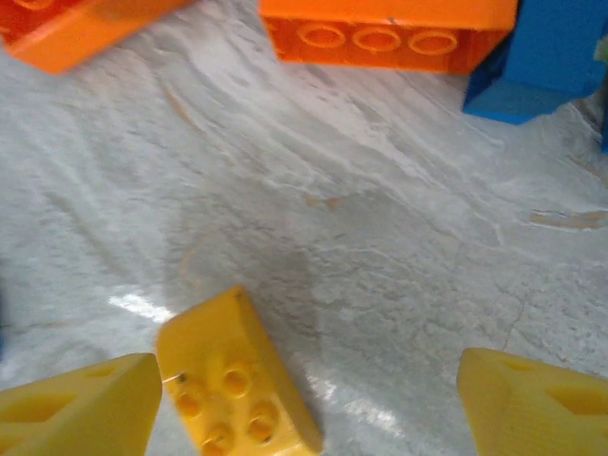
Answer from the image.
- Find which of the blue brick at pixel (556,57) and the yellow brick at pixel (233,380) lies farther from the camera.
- the yellow brick
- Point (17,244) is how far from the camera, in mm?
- about 137 millimetres
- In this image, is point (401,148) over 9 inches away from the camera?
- no
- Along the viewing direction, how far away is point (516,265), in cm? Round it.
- about 12 centimetres
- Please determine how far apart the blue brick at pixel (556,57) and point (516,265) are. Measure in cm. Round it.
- about 6 centimetres
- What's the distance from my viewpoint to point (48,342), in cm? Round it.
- about 14 centimetres
